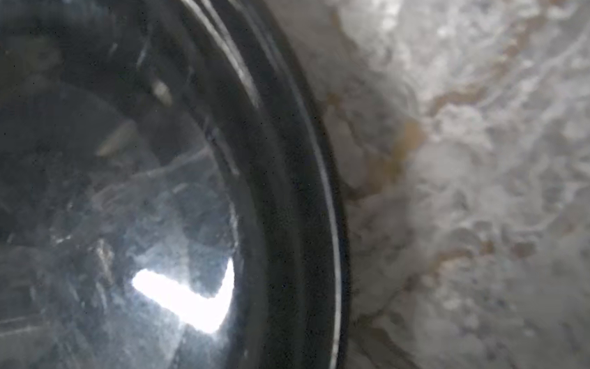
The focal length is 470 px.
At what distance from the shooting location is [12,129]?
0.345ft

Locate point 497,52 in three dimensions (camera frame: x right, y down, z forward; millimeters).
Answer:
(32, -19, 86)

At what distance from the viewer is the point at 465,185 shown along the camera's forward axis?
8.8cm

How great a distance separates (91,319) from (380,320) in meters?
0.067

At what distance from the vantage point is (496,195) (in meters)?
0.086

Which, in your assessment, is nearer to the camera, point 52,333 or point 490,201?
point 490,201

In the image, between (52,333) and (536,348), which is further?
(52,333)

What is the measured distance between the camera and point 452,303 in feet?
0.292

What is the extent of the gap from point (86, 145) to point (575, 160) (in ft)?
0.303

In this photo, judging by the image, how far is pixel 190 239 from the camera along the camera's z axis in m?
0.097

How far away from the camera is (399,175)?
0.090 m

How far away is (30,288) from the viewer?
0.355 ft

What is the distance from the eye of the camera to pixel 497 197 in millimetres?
86

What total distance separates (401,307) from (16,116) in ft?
0.309

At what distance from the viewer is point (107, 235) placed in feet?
0.333

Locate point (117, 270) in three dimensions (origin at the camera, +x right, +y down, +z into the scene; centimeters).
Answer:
(-4.1, 1.9, 10.2)

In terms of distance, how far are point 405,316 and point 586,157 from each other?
0.123 ft

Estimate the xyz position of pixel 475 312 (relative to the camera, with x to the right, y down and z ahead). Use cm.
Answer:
(3.2, 2.2, 8.8)

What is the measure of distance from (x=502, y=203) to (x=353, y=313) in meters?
0.032

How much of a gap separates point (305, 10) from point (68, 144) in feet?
0.188

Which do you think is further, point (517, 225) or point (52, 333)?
point (52, 333)
